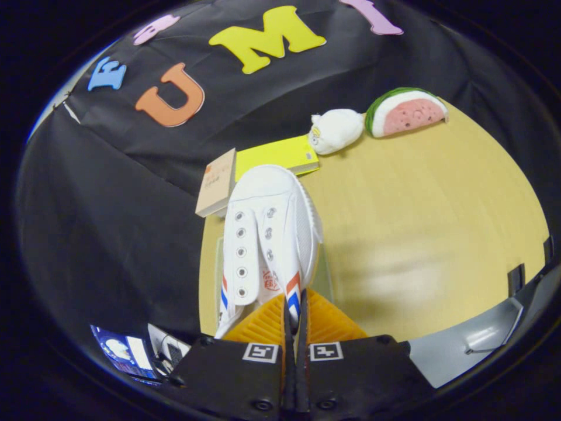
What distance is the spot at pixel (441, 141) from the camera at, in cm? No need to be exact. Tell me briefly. Roughly 13cm from the viewpoint.
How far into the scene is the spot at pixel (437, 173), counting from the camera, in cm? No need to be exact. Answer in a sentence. I'd estimate 13cm.
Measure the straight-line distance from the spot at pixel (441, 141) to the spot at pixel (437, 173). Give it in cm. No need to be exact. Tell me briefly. Roughly 6cm in a straight line.
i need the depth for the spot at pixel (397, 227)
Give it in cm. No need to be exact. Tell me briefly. Looks like 13cm.
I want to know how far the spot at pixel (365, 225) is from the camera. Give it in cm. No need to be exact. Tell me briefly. Roughly 15cm.
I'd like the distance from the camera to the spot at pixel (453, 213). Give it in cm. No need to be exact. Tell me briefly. Roughly 10cm from the viewpoint.
